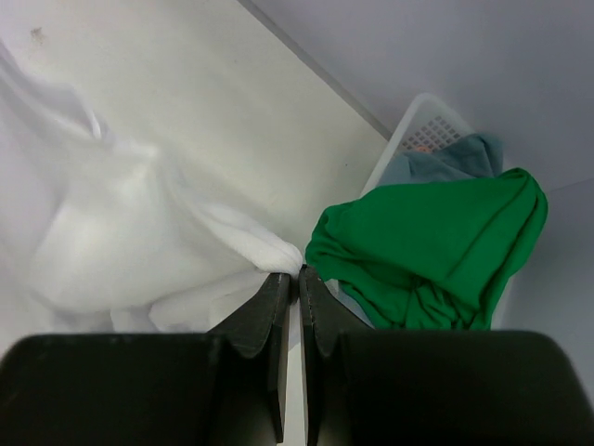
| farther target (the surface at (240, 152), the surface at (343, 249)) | the surface at (240, 152) |
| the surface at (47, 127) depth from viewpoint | 375 millimeters |
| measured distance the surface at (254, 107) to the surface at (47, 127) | 259 millimeters |
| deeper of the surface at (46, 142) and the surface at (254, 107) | the surface at (254, 107) |
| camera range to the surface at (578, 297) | 422 millimeters |
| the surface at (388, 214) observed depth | 393 millimeters |
